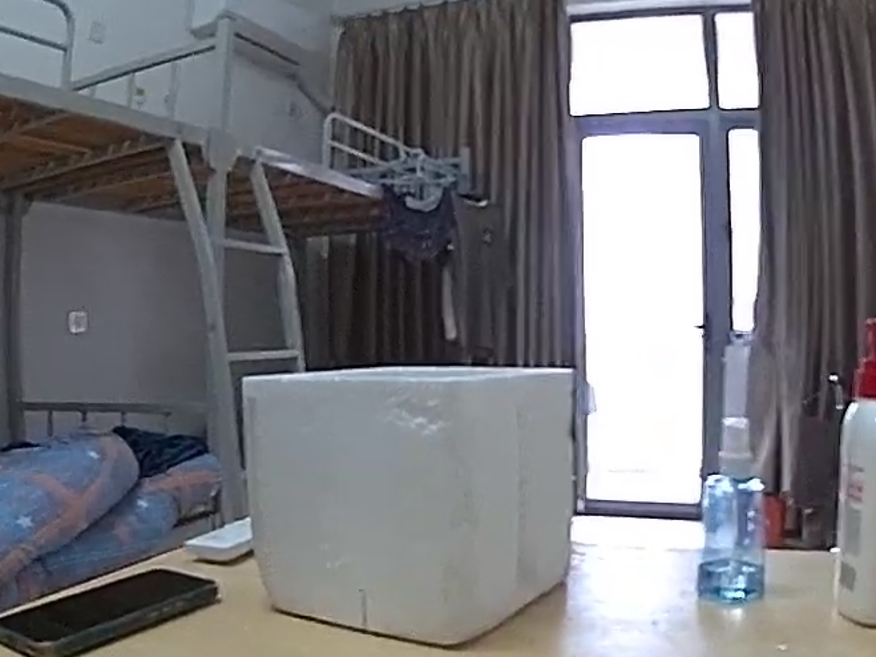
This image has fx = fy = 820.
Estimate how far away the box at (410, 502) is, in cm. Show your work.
Real size ≈ 16.5 cm
Edge pixels: (408, 367), (412, 638)
Size in the image = √((412 − 408)² + (638 − 367)²) = 271 px
Depth = focal length × real size ÷ size in the image = 820 × 16.5 ÷ 271 = 49.9 cm
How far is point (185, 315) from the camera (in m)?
3.322
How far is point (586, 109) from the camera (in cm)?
400.9
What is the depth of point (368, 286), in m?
4.251
